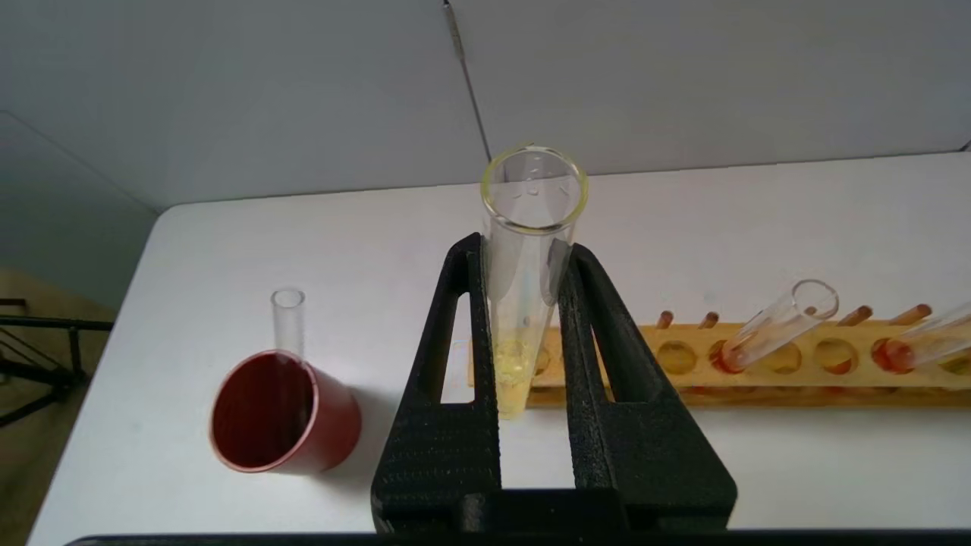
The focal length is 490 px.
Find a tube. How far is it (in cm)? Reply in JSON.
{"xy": [807, 304], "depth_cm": 20.6}
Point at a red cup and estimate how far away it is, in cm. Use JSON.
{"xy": [284, 423], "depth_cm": 40.2}
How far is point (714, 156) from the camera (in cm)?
44.1
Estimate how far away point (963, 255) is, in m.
0.382
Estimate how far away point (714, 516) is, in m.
0.067
